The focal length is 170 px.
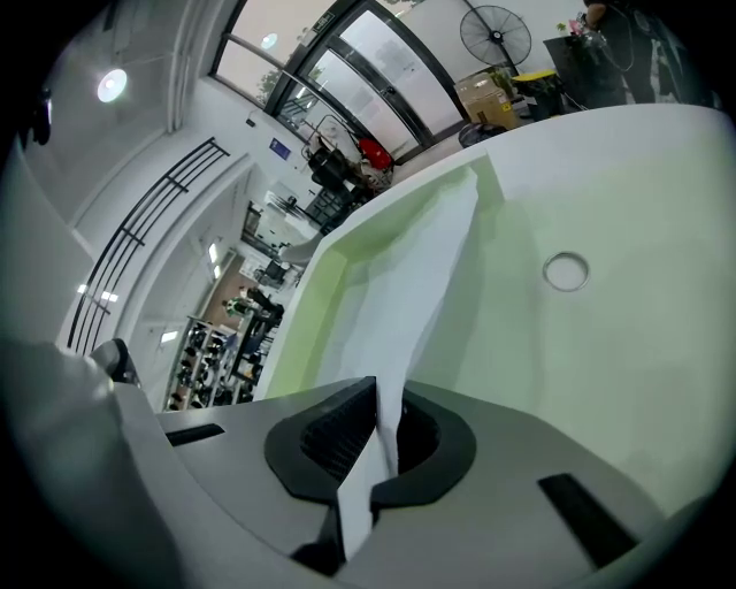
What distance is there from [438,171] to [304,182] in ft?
12.805

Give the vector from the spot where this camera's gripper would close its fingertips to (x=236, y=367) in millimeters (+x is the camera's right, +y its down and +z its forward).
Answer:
(-1126, 529, 1001)

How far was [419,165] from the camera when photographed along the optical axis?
222.1cm

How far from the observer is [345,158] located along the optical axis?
1.935m

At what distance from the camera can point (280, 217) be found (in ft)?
11.662

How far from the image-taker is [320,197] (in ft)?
10.281

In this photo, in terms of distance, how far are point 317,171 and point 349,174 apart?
0.404 meters

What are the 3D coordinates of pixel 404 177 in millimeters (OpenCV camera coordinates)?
(393, -1771, 2335)

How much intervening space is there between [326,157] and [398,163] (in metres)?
1.530

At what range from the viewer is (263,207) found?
12.843ft

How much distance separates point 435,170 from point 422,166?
8.375ft

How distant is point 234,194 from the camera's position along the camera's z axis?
131.85 inches

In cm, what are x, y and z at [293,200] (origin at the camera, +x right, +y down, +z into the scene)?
(-141.7, -158.2, 255.8)

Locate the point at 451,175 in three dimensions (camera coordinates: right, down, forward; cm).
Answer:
(10.6, -17.3, 21.3)

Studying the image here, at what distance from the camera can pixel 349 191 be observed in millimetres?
2071

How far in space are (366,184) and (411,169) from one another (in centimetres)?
73.9

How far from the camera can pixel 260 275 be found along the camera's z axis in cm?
455.1

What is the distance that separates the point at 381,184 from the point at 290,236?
2780 millimetres

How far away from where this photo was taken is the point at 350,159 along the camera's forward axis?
7.650ft
